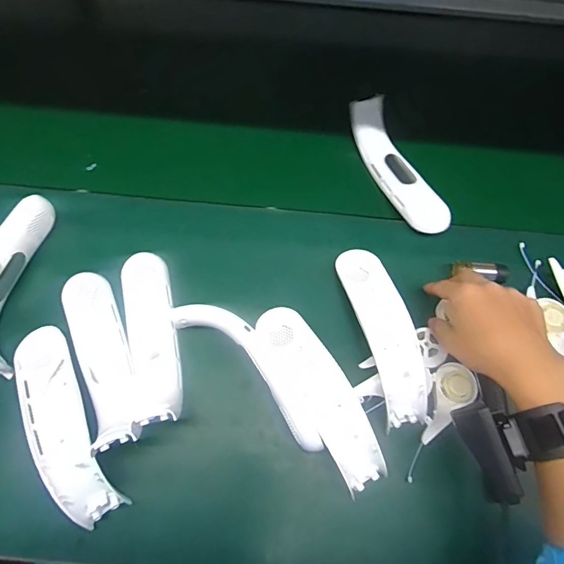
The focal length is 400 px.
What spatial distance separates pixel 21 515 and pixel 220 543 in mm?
192

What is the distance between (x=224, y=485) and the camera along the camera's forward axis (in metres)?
0.412

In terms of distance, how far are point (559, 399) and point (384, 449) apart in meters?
0.176

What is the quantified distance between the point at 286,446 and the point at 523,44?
1.329 meters

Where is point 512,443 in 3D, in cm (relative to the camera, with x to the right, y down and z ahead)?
(18.2, 12.7, 31.4)

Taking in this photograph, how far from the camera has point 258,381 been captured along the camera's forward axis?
425 millimetres

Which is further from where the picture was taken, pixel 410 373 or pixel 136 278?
pixel 136 278

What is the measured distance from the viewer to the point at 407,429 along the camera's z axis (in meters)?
0.412

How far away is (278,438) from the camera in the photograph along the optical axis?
0.407m

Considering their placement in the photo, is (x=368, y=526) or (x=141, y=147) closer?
(x=368, y=526)

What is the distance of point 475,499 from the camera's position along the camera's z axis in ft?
1.320

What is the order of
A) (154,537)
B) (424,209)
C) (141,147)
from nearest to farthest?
(154,537) < (424,209) < (141,147)

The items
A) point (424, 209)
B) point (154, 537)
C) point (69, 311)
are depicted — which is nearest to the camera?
point (154, 537)

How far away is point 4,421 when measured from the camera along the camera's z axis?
0.423m

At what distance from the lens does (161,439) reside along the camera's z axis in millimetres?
414

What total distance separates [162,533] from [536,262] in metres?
0.492

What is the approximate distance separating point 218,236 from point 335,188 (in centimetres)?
26.6

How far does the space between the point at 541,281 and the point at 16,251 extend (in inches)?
23.36

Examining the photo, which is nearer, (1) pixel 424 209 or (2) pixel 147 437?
(2) pixel 147 437

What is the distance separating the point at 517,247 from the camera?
1.578 ft

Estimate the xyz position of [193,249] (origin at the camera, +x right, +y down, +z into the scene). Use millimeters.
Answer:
(-107, -39, 487)

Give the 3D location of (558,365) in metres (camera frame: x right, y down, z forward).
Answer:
(0.212, 0.064, 0.307)

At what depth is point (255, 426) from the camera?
41.1cm
